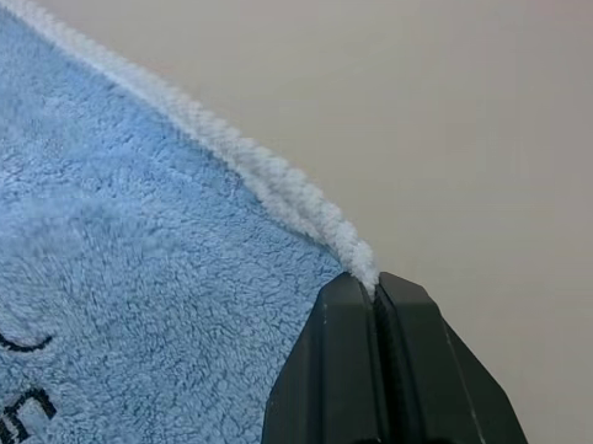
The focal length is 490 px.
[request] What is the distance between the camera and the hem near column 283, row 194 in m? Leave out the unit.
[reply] 0.107
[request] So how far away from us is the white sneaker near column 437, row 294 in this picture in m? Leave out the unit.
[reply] Not in frame.
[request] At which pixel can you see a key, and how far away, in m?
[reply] Can't see any key.
